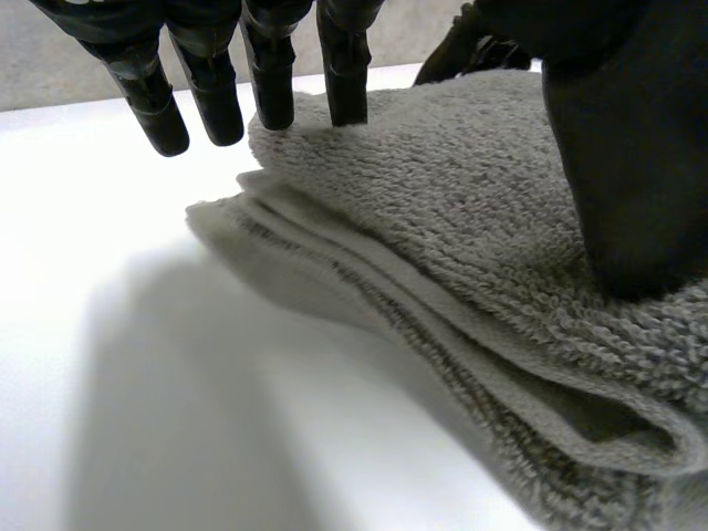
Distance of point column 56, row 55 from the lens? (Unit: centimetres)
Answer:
From the viewpoint of this photo, point column 56, row 55 is 54.7 cm away.
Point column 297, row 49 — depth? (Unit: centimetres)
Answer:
In this image, the depth of point column 297, row 49 is roughly 70.1 cm.
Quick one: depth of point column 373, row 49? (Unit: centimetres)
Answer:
Measured from the camera, point column 373, row 49 is 77.2 cm away.
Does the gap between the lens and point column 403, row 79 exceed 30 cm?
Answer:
Yep
